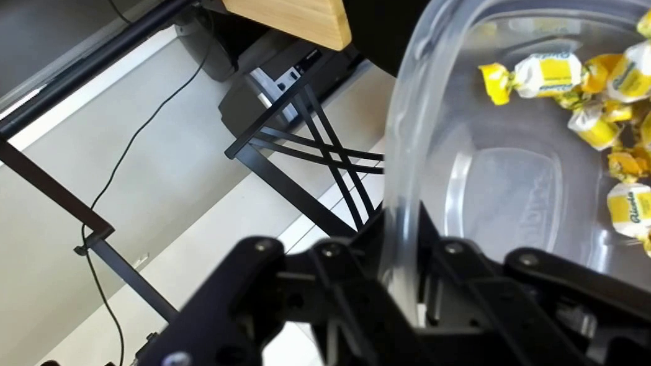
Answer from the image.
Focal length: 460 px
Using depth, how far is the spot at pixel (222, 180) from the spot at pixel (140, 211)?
about 33.6 centimetres
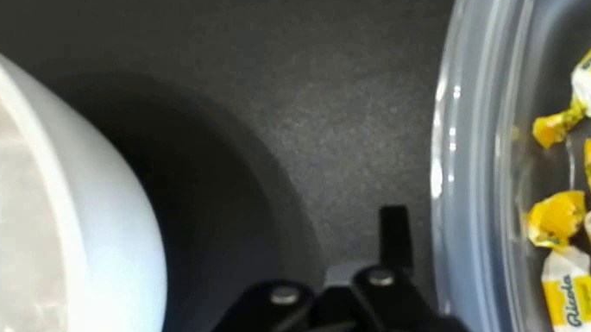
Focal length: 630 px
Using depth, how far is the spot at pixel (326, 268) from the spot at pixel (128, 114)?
about 9.2 centimetres
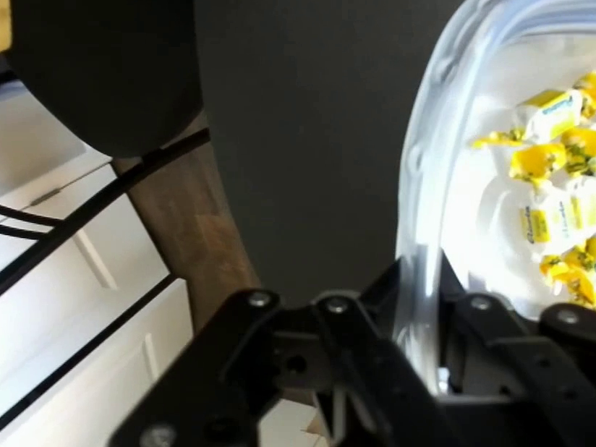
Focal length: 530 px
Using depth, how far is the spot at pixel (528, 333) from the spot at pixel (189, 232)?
about 183.6 centimetres
